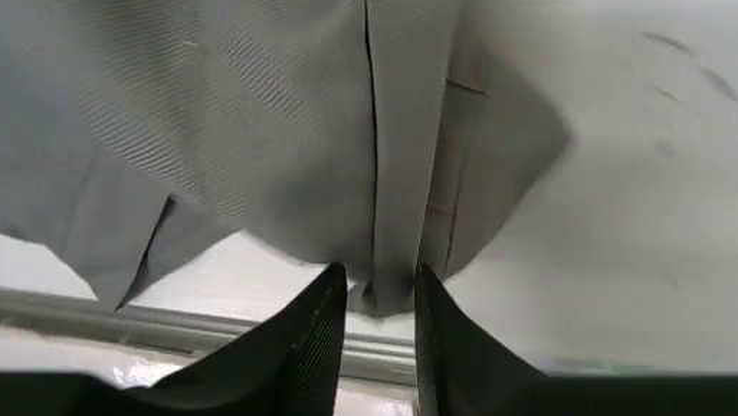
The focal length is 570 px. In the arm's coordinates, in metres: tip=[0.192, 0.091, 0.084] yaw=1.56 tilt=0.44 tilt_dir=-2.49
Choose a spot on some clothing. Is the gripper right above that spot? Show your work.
Clothing: at (229, 46)
Where the gripper would land: (380, 271)
Error right in the image ~ -0.031 m
Error up in the image ~ 0.059 m
Image right, in the arm's axes = (cos(yaw), sin(yaw)) = (cos(1.56), sin(1.56)) = (0.011, 1.000)
Image up, in the arm's axes = (-sin(yaw), cos(yaw)) = (-1.000, 0.011)
Move = error right * image right + error up * image up = -0.031 * (0.011, 1.000) + 0.059 * (-1.000, 0.011) = (-0.059, -0.030) m
New position = tip + move = (0.192, 0.091) + (-0.059, -0.030) = (0.133, 0.061) m
Length of the move = sqrt((-0.059)**2 + (-0.030)**2) = 0.066 m
Lined up (within 0.02 m)? 0.066 >= 0.02, so no
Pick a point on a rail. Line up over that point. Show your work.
Rail: at (85, 313)
Where the gripper would land: (380, 271)
Error right in the image ~ -0.213 m
Error up in the image ~ -0.135 m
Image right, in the arm's axes = (cos(yaw), sin(yaw)) = (cos(1.56), sin(1.56)) = (0.011, 1.000)
Image up, in the arm's axes = (-sin(yaw), cos(yaw)) = (-1.000, 0.011)
Move = error right * image right + error up * image up = -0.213 * (0.011, 1.000) + (-0.135) * (-1.000, 0.011) = (0.133, -0.214) m
New position = tip + move = (0.192, 0.091) + (0.133, -0.214) = (0.325, -0.123) m
Length of the move = sqrt(0.133**2 + (-0.214)**2) = 0.252 m
Lined up already (within 0.02 m)? 0.252 >= 0.02, so no
